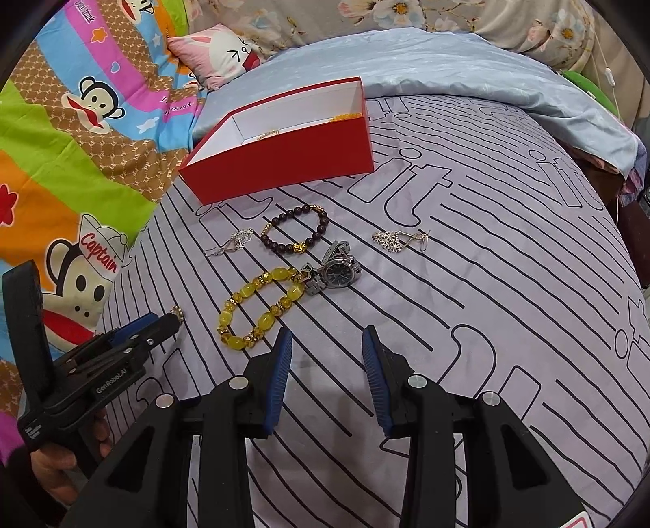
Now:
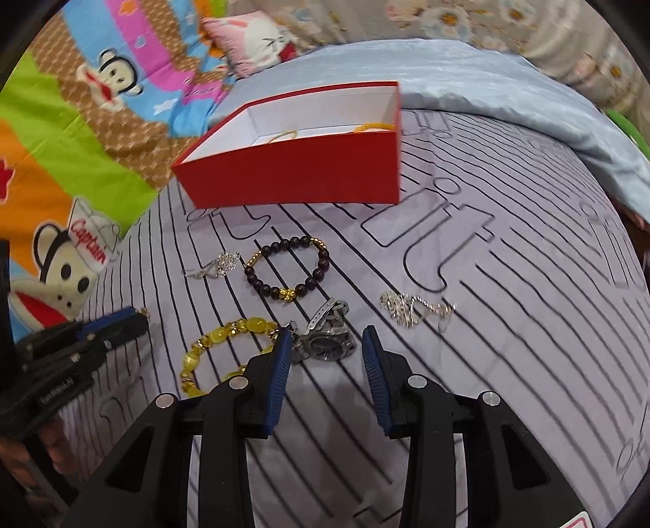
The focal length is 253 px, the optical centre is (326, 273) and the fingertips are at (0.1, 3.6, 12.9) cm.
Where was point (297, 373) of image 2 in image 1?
[319, 301]
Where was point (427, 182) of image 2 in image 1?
[394, 153]
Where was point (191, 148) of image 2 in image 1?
[191, 154]
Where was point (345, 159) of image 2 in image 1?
[327, 143]
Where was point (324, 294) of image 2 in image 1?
[328, 242]
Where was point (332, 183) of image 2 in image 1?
[318, 164]
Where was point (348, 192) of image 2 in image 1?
[332, 169]
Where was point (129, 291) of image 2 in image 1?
[151, 284]
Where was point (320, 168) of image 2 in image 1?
[308, 153]
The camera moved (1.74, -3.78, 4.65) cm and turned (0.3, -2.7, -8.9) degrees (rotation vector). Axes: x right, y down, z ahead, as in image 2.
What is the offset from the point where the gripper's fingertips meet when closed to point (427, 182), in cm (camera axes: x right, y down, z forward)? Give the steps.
Same point in image 1: (394, 153)
Lens distortion: too large to triangulate
Estimated depth ≈ 20.7 cm
Right of the camera ≈ 9.2 cm
Down from the camera ≈ -8.4 cm
From the fingertips = (right, down, depth) - fingertips = (9.2, -8.4, 20.7) - (0.1, 3.6, 12.9) = (9.1, -12.0, 7.8) cm
Between the fingers? no
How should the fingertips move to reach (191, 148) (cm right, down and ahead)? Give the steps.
Same point in image 1: (191, 154)
Lens distortion: too large to triangulate
Estimated depth ≈ 23.6 cm
Right of the camera ≈ -15.6 cm
Down from the camera ≈ -14.5 cm
From the fingertips = (right, down, depth) - fingertips = (-15.6, -14.5, 23.6) - (0.1, 3.6, 12.9) = (-15.7, -18.1, 10.7) cm
Between the fingers? no
